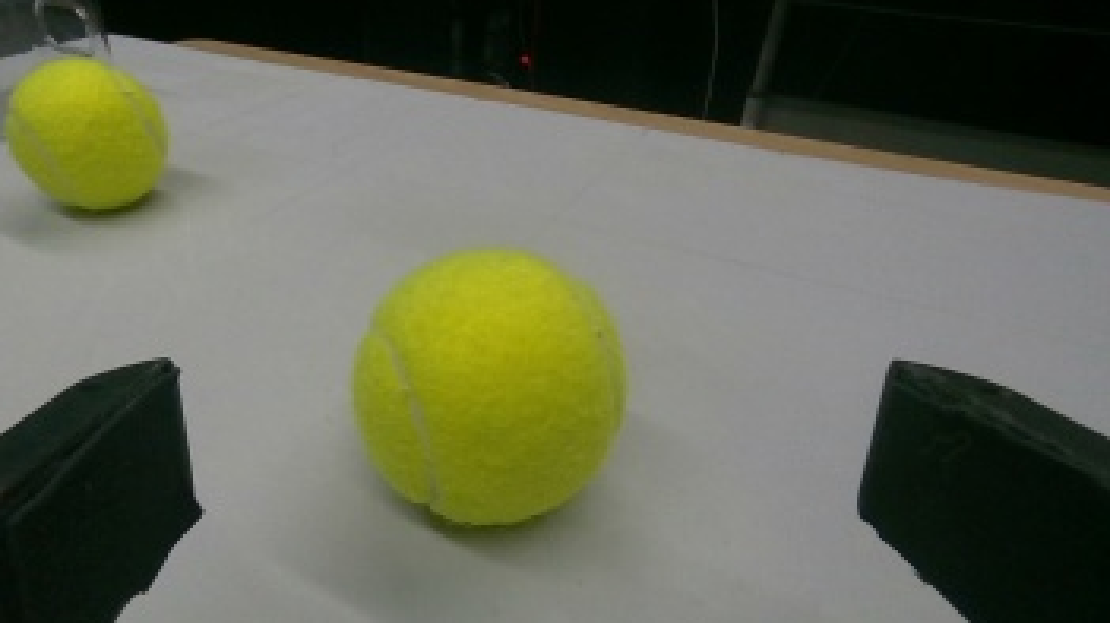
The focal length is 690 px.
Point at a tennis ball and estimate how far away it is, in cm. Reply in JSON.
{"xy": [488, 381], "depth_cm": 13.7}
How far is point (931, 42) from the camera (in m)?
1.269
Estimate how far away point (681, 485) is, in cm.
18.9
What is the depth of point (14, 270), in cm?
27.8
